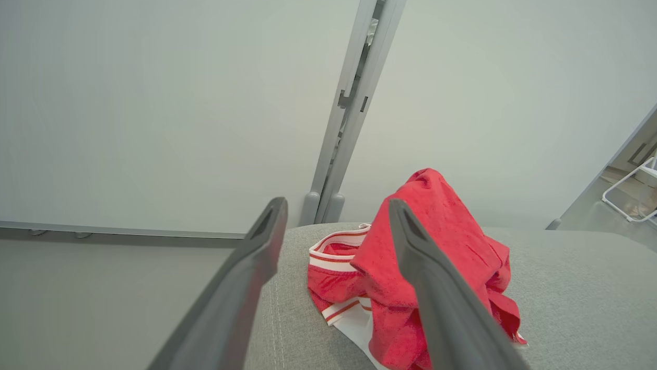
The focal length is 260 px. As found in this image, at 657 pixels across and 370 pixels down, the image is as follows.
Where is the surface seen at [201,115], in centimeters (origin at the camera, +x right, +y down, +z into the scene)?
(-25.2, -13.9, 50.5)

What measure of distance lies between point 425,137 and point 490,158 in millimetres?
240

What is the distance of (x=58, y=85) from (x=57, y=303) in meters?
0.435

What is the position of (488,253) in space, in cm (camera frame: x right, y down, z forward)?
(13.7, 5.9, 21.6)

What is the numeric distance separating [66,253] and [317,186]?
63.3cm

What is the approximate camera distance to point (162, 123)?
496mm

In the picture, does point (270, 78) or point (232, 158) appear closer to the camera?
point (270, 78)

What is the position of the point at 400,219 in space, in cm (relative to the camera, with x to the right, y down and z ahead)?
(2.7, 1.3, 9.4)

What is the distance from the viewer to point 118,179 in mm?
538

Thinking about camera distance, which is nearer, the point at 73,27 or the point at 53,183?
the point at 73,27

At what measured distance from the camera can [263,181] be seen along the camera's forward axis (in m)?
0.621

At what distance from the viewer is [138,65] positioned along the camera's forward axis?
435 mm

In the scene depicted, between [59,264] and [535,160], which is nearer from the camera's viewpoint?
[59,264]

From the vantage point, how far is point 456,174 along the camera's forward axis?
2.422 ft

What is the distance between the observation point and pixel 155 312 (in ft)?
1.781

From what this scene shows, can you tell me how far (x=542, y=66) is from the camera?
596 mm

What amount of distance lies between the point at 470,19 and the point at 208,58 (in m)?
0.522

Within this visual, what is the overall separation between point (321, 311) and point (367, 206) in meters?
0.492

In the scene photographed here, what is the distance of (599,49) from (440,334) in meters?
0.926

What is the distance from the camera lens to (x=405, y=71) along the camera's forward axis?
543 mm

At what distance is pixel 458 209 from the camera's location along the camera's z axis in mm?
221

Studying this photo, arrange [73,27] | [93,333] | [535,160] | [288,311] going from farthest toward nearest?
[535,160] > [93,333] > [73,27] > [288,311]

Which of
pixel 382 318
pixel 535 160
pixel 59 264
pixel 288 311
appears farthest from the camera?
pixel 535 160
